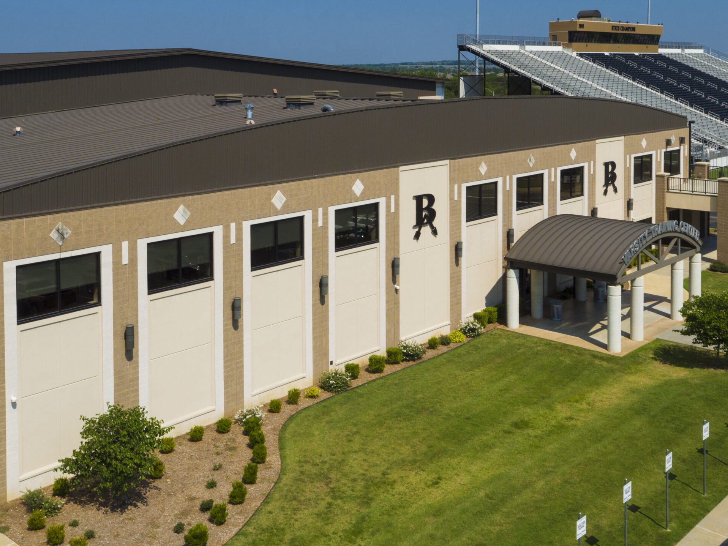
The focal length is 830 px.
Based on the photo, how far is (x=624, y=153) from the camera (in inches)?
1745

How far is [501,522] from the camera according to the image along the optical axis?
65.3 ft

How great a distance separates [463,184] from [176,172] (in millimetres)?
13999

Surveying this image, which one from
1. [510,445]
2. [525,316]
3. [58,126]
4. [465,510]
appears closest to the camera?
[465,510]

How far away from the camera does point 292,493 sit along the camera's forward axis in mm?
21095

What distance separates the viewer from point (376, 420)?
1015 inches

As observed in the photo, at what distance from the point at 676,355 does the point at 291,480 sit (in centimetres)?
1714

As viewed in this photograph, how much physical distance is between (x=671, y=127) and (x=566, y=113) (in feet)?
42.2

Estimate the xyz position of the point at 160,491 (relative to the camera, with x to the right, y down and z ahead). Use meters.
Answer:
(-5.21, 5.58, 21.02)

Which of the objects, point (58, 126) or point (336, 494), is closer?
point (336, 494)

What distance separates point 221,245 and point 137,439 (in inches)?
269

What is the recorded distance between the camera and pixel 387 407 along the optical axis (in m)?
26.9

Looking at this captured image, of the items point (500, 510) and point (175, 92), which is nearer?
point (500, 510)

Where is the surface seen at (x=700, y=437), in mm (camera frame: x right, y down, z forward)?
(9906, 4845, 24659)

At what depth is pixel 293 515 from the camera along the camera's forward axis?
20.1m

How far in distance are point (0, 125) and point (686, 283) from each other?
33.0 metres

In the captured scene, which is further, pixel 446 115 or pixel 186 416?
pixel 446 115

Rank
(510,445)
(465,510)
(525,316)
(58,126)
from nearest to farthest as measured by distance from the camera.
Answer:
(465,510)
(510,445)
(58,126)
(525,316)

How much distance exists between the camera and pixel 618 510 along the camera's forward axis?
2048cm

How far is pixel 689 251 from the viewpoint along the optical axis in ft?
116

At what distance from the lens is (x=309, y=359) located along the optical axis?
92.7ft

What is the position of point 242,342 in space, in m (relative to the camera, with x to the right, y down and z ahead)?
(-3.81, 2.17, 25.80)

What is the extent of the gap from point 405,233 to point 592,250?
757 cm
